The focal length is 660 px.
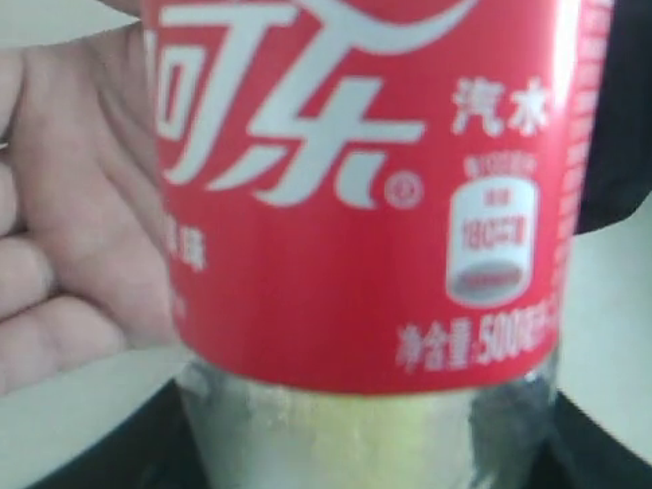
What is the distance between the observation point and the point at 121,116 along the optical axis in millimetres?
159

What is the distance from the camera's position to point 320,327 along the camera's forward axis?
6.9cm

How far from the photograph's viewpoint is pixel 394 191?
0.210 ft

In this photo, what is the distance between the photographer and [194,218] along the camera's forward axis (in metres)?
0.073

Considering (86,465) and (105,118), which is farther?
(105,118)

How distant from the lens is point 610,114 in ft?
0.995

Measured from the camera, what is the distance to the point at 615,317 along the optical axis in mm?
443

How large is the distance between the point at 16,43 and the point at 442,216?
23.4cm

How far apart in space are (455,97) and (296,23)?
16 mm

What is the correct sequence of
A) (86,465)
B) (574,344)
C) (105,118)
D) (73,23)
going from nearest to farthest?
(86,465) < (105,118) < (73,23) < (574,344)

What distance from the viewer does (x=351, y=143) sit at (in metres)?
0.063

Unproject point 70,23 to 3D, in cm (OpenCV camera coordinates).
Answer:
(-9.8, -8.5, 25.9)

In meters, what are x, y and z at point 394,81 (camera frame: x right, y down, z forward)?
(0.006, -0.015, 0.061)

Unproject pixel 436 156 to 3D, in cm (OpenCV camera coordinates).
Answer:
(1.1, -0.9, 6.3)

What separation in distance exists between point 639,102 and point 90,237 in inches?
10.03

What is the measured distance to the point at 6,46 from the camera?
24.8cm

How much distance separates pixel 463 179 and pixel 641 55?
276 mm

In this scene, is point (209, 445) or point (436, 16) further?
point (209, 445)

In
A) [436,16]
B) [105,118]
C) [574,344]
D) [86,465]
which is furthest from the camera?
[574,344]

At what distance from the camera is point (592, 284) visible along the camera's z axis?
429mm

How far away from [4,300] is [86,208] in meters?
0.028

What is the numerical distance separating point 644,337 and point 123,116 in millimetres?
417

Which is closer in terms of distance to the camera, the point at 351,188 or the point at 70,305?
the point at 351,188
